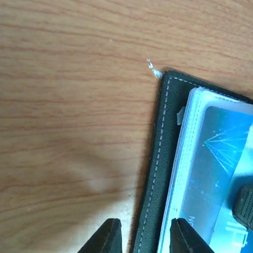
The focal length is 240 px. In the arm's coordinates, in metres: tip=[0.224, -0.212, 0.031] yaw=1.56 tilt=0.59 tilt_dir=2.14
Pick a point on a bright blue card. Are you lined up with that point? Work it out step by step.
Bright blue card: pixel (241, 182)
Where the gripper would land: (123, 214)
Offset right in the picture ≈ 0.054 m
Offset up in the picture ≈ 0.014 m
Picture right, in the arm's axes = (cos(yaw), sin(yaw)) = (cos(1.56), sin(1.56)) = (0.011, 1.000)
Picture up, in the arm's axes = (-sin(yaw), cos(yaw)) = (-1.000, 0.011)
Move = offset right × picture right + offset up × picture up = 0.054 × (0.011, 1.000) + 0.014 × (-1.000, 0.011) = (-0.013, 0.054) m
Target = tip + move = (0.224, -0.212) + (-0.013, 0.054) = (0.211, -0.158) m
Distance to move = √((-0.013)² + 0.054²) = 0.056 m
Lined up (within 0.02 m)? 0.056 ≥ 0.02, so no
